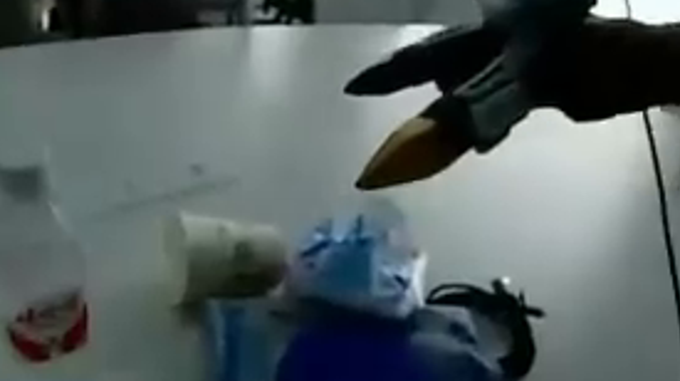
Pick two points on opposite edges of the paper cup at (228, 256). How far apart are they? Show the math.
Real size ≈ 6.1 cm
Edge pixels: (224, 219), (233, 295)
Size in the image = √((233 − 224)² + (295 − 219)²) = 77 px
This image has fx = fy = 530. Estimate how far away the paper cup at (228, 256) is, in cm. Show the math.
Distance = focal length × real size / size in the image = 530 × 6.1 / 77 = 42.0 cm
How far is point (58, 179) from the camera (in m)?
0.560
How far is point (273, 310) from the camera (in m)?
0.393
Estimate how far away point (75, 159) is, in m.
0.599
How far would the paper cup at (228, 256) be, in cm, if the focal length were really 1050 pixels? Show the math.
Distance = focal length × real size / size in the image = 1050 × 6.1 / 77 = 83.2 cm
